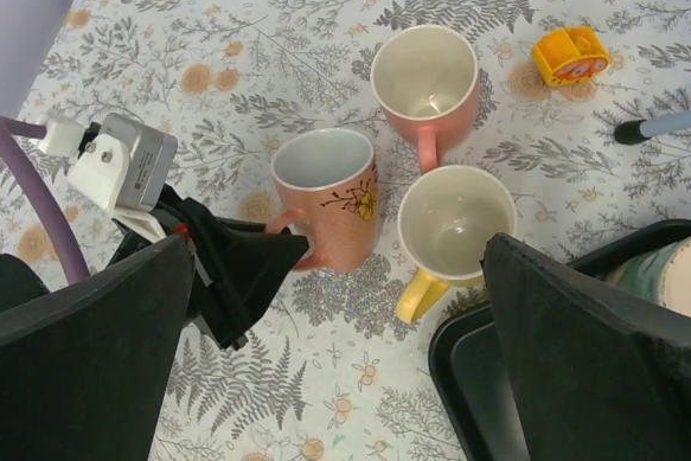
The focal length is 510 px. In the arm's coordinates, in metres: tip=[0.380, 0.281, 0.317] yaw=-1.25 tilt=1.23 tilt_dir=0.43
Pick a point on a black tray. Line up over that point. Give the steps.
Black tray: pixel (465, 351)
Spot straight below the gripper: (446, 321)
Offset right in the picture ≈ 0.010 m
Offset up in the picture ≈ -0.022 m
Picture right, in the arm's axes = (cos(yaw), sin(yaw)) = (cos(-1.25), sin(-1.25)) = (0.315, -0.949)
Picture up, in the arm's axes = (-sin(yaw), cos(yaw)) = (0.949, 0.315)
Move = offset right × picture right + offset up × picture up = 0.010 × (0.315, -0.949) + (-0.022) × (0.949, 0.315) = (-0.018, -0.016) m
Target = tip + move = (0.380, 0.281) + (-0.018, -0.016) = (0.362, 0.265) m
Length of the move = √((-0.018)² + (-0.016)²) = 0.024 m
Lined up to begin with (within 0.02 m)? 0.024 ≥ 0.02, so no
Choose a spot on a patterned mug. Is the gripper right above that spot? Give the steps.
Patterned mug: pixel (325, 161)
Spot straight below the gripper: (446, 321)
Offset right in the picture ≈ -0.085 m
Offset up in the picture ≈ 0.127 m
Picture right, in the arm's axes = (cos(yaw), sin(yaw)) = (cos(-1.25), sin(-1.25)) = (0.315, -0.949)
Picture up, in the arm's axes = (-sin(yaw), cos(yaw)) = (0.949, 0.315)
Move = offset right × picture right + offset up × picture up = -0.085 × (0.315, -0.949) + 0.127 × (0.949, 0.315) = (0.094, 0.121) m
Target = tip + move = (0.380, 0.281) + (0.094, 0.121) = (0.474, 0.402) m
Length of the move = √(0.094² + 0.121²) = 0.153 m
Lined up (within 0.02 m)? 0.153 ≥ 0.02, so no
